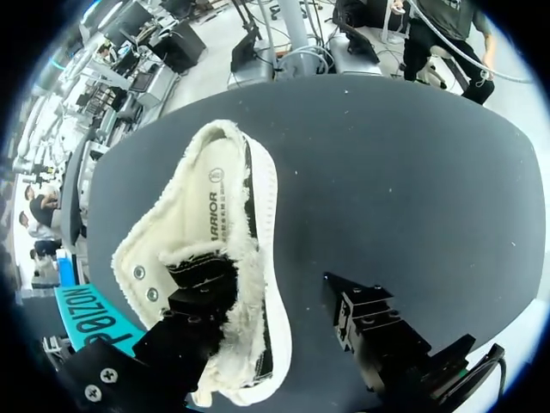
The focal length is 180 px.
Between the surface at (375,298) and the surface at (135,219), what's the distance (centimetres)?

30.6 cm

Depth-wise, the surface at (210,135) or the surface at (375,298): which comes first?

The surface at (375,298)

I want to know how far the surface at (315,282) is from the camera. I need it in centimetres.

14.3 cm

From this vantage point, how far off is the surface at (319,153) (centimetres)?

15.5 cm

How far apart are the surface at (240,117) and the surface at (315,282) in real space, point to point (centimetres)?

18.6 cm

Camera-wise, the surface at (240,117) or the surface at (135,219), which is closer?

The surface at (240,117)

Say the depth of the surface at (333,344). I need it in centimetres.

13.2 cm

